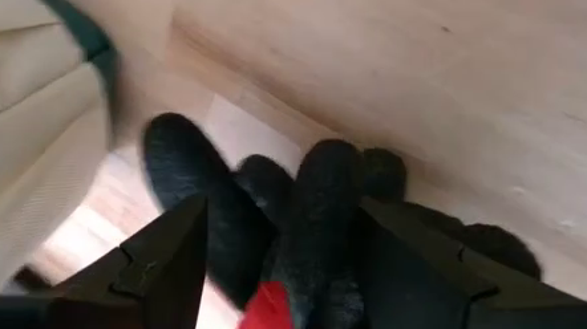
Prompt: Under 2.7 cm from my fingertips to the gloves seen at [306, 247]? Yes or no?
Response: yes

